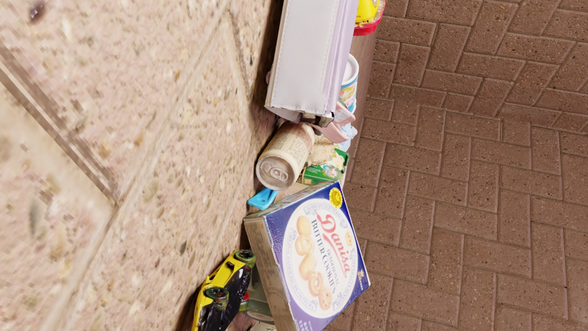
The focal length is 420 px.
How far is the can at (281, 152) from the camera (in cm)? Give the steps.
Edges: (303, 123), (269, 188)
Real size ≈ 10.5 cm
Size in pixels = √((303 − 269)² + (188 − 123)²) = 73 px
Depth = focal length × real size / size in pixels = 420 × 10.5 / 73 = 60.4 cm
